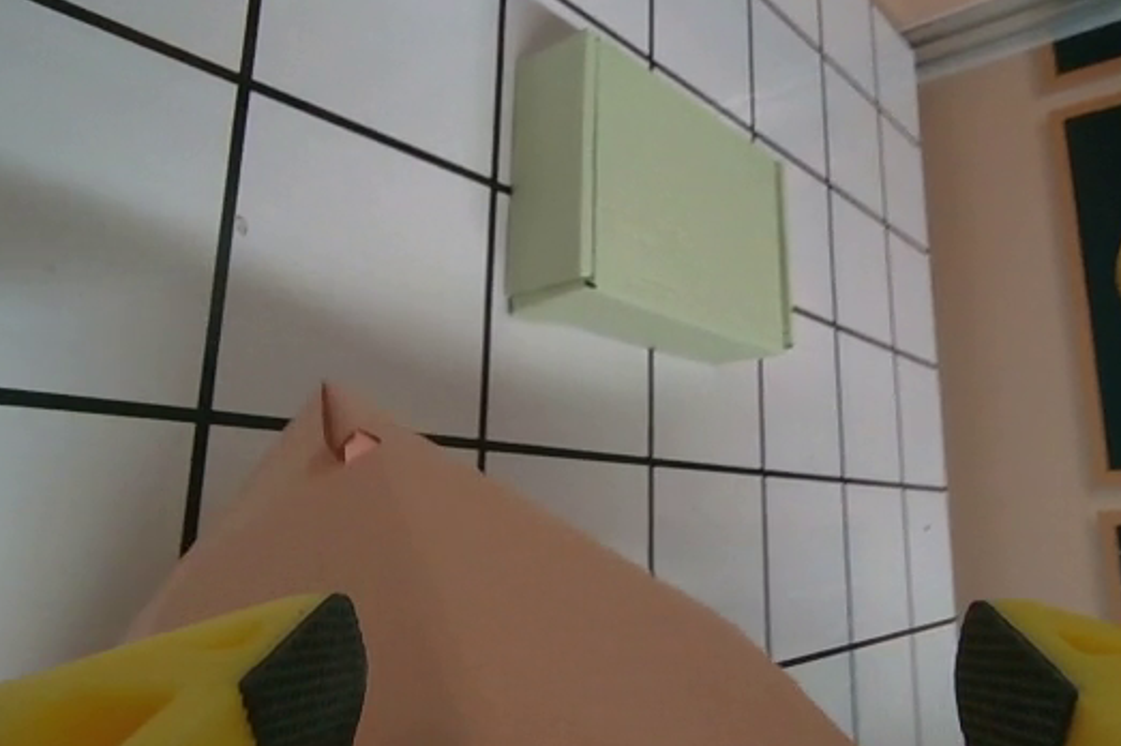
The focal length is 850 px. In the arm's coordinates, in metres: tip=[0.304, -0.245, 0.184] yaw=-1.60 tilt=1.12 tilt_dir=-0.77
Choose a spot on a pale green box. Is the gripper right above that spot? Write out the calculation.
Pale green box: pixel (644, 206)
Spot straight below the gripper: (37, 594)
Error right in the picture ≈ 0.169 m
Error up in the picture ≈ 0.143 m
Picture right, in the arm's axes = (cos(yaw), sin(yaw)) = (cos(-1.60), sin(-1.60)) = (-0.029, -1.000)
Picture up, in the arm's axes = (-sin(yaw), cos(yaw)) = (1.000, -0.029)
Move = error right * picture right + error up * picture up = 0.169 * (-0.029, -1.000) + 0.143 * (1.000, -0.029) = (0.138, -0.173) m
Target = tip + move = (0.304, -0.245) + (0.138, -0.173) = (0.442, -0.418) m
Length of the move = sqrt(0.138^2 + (-0.173)^2) = 0.221 m
Lined up (within 0.02 m)? 0.221 >= 0.02, so no
